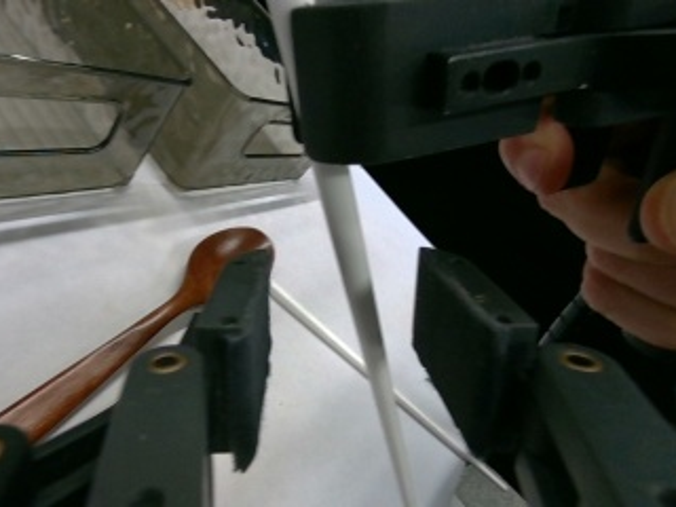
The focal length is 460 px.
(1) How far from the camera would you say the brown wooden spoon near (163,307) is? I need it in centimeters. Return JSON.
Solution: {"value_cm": 21.0}
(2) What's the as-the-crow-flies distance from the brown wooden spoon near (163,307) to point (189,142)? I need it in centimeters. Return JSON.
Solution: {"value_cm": 10.7}
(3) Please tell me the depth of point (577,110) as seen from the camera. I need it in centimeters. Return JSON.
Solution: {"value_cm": 6.5}
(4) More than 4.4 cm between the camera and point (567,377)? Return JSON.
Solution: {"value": true}
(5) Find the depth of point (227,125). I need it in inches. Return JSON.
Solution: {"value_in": 10.1}
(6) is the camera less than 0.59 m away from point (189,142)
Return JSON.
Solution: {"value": true}
